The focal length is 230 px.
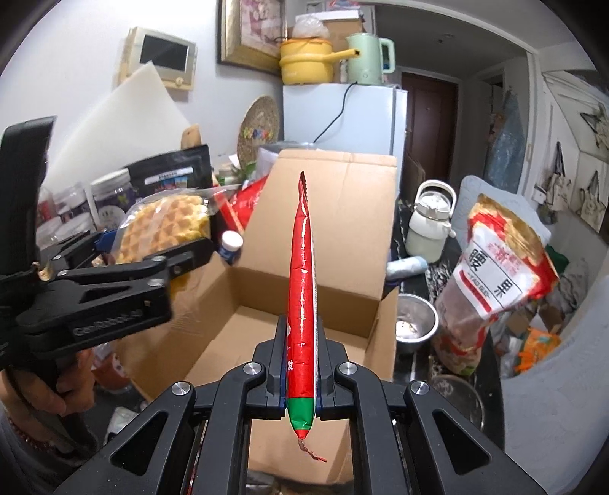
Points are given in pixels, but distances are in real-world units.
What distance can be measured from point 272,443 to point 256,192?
48.7 cm

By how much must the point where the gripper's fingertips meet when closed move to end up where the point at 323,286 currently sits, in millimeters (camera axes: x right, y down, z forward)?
(32, 0, 191)

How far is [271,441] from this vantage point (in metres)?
0.21

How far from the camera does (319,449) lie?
0.20 meters

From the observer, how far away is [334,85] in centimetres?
72.2

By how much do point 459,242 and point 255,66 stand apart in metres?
0.96

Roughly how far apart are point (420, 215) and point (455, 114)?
11.251 feet

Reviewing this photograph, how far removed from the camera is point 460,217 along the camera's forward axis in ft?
2.12

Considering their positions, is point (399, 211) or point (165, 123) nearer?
point (165, 123)

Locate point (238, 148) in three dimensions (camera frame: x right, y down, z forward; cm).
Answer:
(-15.3, -28.0, 52.9)

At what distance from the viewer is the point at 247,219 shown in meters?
0.47

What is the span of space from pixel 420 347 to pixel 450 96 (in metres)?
3.81

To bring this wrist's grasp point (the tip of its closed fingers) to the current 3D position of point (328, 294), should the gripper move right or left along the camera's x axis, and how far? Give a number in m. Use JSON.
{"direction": "right", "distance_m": 0.039}

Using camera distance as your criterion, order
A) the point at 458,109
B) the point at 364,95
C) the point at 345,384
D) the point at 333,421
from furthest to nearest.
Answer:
the point at 458,109 > the point at 364,95 > the point at 333,421 > the point at 345,384

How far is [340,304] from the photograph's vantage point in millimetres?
325

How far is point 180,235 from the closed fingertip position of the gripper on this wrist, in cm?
9.3

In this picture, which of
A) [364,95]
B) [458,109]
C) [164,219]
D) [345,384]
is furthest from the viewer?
[458,109]

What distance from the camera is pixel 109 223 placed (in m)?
0.22

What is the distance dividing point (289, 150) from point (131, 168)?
296 mm

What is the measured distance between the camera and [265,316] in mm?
383

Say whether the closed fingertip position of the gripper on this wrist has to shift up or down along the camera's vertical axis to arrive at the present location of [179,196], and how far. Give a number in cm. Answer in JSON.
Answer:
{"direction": "up", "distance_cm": 8.4}

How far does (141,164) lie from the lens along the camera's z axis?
295 millimetres

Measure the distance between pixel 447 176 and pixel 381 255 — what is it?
12.239 feet

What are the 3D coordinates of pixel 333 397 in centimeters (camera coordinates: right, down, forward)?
(1.1, 4.3, 6.5)

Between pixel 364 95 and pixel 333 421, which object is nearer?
pixel 333 421

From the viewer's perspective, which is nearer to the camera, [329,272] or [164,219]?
[164,219]

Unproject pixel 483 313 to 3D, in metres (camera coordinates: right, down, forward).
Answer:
(0.224, 0.065, 0.216)
